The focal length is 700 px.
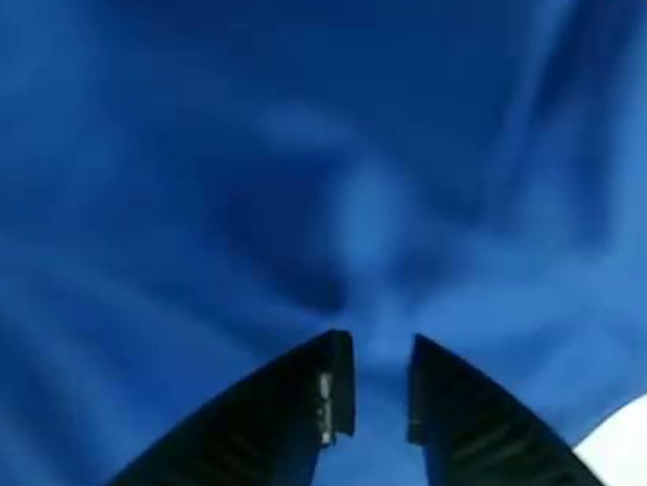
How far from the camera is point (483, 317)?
141 millimetres

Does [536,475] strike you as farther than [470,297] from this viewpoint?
No

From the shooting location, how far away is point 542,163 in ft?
0.42

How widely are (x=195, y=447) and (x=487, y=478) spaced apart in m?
0.04

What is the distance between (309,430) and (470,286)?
45 millimetres

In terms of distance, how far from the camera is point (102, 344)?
0.483 ft

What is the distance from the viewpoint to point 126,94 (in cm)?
13.0

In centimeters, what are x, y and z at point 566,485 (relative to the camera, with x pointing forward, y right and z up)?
(8.9, 3.1, -3.1)

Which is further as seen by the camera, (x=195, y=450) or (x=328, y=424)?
(x=328, y=424)

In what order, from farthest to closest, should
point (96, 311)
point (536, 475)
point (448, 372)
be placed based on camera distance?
point (96, 311) > point (448, 372) > point (536, 475)

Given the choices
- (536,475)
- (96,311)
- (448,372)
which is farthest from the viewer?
(96,311)

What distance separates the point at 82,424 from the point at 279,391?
0.194ft

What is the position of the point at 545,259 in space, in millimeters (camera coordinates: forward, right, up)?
(135, 44, -3)

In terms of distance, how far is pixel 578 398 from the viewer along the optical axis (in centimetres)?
15.0

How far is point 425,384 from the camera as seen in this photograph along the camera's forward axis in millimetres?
117

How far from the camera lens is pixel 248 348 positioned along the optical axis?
5.78 inches

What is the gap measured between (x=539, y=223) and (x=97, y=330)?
90 mm

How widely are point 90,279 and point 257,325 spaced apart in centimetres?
3.3

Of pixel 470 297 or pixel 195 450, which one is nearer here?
pixel 195 450

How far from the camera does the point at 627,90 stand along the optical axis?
0.12m

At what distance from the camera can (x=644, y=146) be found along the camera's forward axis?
128mm

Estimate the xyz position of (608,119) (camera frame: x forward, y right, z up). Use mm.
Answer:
(126, 52, 23)

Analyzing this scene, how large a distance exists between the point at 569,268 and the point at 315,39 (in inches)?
2.56
